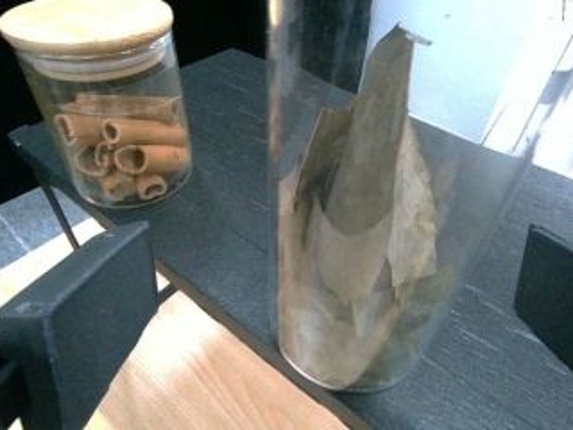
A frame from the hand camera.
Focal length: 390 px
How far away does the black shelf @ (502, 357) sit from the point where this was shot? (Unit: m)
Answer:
~0.146 m
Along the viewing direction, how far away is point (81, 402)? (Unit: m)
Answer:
~0.066 m
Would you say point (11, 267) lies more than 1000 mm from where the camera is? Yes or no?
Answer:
no
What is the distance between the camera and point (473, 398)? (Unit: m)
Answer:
~0.135 m
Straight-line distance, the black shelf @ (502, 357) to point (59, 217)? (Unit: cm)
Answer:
~27.6 cm
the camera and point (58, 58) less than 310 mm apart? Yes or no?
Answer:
yes
